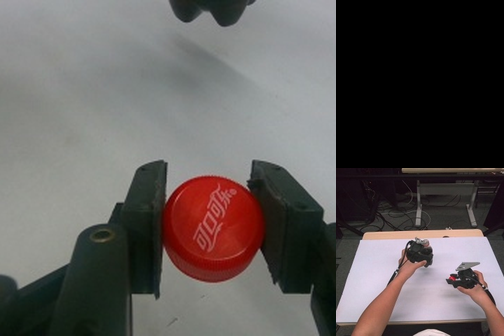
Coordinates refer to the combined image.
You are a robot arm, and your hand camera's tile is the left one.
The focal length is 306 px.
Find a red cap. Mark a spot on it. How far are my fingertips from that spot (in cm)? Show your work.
Where the fingertips would meet: at (205, 185), depth ≈ 11.2 cm
Red cap: at (214, 228), depth ≈ 8.5 cm
Ahead = object depth - fingertip depth = 8.5 - 11.2 = -2.7 cm
Right of the fingertips ≈ 0.0 cm
Down from the fingertips ≈ 1.0 cm
Total distance = √(ahead² + right² + down²) = √((-2.7)² + 0.0² + 1.0²) = 2.9 cm
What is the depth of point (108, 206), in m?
0.181
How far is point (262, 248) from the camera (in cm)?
9.1
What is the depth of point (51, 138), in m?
0.210
